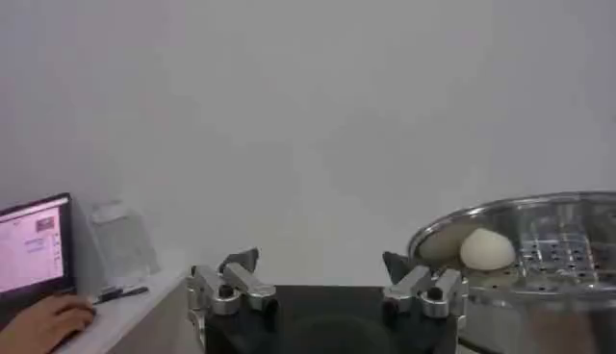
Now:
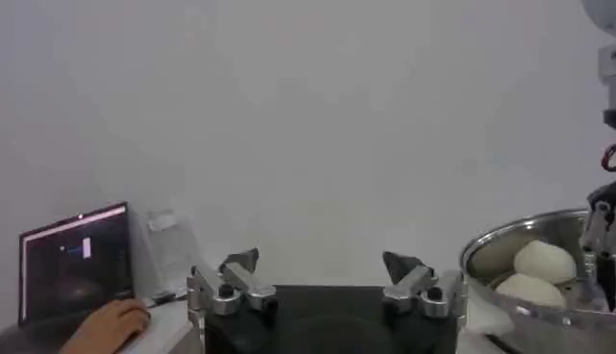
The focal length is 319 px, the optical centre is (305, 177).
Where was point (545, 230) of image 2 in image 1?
[488, 219]
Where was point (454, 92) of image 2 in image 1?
[410, 84]
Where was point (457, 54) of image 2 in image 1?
[413, 46]
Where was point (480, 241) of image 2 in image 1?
[429, 230]
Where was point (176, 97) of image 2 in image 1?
[124, 80]
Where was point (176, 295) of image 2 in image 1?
[123, 291]
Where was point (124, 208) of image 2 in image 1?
[66, 199]
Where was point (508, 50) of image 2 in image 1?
[460, 45]
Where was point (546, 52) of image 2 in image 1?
[494, 48]
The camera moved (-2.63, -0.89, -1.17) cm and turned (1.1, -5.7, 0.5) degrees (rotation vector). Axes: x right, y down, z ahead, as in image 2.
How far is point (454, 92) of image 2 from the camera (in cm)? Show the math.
Same point in image 1: (410, 84)
Lens distortion: small
With the camera's turn undone = (410, 84) rotated by (-1.1, 5.7, -0.5) degrees = (445, 86)
Disparity in x = 445 - 454 = -9 px, too small to triangulate
Depth ≈ 64.1 cm
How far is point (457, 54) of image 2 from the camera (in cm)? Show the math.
Same point in image 1: (413, 46)
Lens distortion: small
With the camera's turn undone = (413, 46) rotated by (-1.1, 5.7, -0.5) degrees = (448, 47)
Disparity in x = 448 - 457 = -9 px, too small to triangulate
Depth ≈ 62.8 cm
